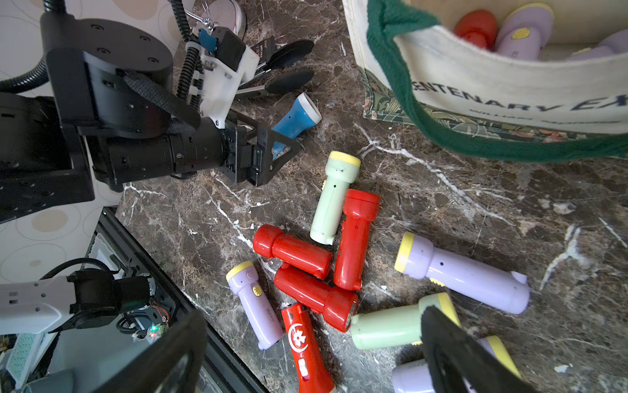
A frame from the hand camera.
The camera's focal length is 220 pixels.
How far forward, along the gripper's axis, is the red flashlight located at [360, 206] from the tips of the jaws? Roughly is fine. Looking down the gripper's axis, the fingertips are behind the red flashlight located at [360, 206] by 18cm.
Tell me whether the pale green flashlight located at [343, 164] sits left of the fingers. Answer yes or no. No.
Are the gripper fingertips closer than 20cm to the lilac flashlight located at [243, 276]? Answer yes or no. No.
